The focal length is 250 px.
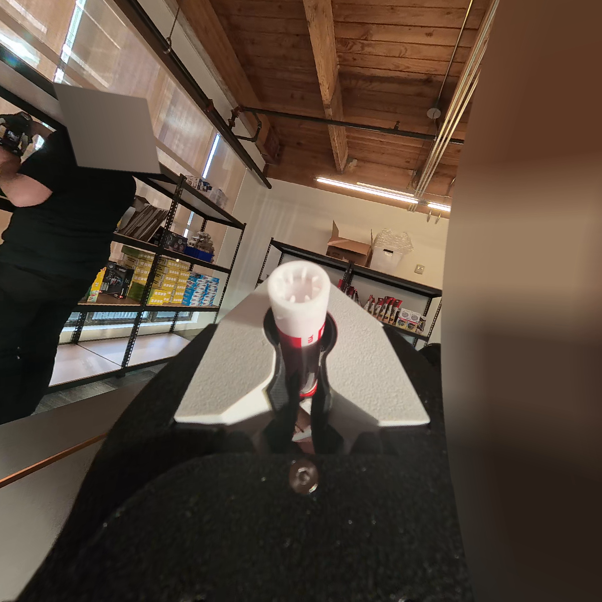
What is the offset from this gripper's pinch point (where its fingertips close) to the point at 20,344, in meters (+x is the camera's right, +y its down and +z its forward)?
(-1.197, 0.202, 0.927)

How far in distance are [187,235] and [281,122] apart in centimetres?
222.9

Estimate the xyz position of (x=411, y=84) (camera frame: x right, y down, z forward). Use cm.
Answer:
(109.1, -212.9, 248.7)

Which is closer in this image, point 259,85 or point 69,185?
point 69,185

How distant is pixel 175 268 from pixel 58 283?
1533mm

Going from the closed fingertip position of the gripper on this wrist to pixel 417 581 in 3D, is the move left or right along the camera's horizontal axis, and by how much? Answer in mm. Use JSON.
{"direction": "right", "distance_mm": 17}

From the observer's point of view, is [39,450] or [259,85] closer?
[39,450]

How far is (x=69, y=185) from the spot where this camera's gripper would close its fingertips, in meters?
1.27

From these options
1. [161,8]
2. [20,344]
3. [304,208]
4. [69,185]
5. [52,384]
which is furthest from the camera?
[304,208]

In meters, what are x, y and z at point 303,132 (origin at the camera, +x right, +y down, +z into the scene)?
(0.040, -2.551, 3.831)

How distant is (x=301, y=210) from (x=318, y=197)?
0.34 metres

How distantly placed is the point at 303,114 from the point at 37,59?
2689 mm

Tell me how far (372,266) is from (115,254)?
117.43 inches

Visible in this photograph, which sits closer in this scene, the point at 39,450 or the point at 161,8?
the point at 39,450

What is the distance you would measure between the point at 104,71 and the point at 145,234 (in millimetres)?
1237

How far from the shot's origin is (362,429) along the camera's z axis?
2.58 inches

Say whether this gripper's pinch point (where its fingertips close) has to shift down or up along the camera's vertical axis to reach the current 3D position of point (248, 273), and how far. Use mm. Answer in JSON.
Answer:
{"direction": "up", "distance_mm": 469}

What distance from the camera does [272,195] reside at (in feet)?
14.49

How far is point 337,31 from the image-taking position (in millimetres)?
2239

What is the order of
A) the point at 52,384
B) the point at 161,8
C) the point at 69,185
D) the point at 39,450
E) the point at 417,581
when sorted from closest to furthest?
the point at 417,581 → the point at 39,450 → the point at 69,185 → the point at 52,384 → the point at 161,8

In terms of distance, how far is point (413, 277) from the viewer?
3806mm

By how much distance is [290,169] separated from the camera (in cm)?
431.1

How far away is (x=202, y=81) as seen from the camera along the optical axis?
269.9 cm

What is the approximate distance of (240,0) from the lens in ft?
7.41

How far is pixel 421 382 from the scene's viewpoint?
2.90 inches

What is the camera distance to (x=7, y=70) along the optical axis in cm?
115.6

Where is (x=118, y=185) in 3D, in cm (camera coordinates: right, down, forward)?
(-78.9, -49.9, 108.9)
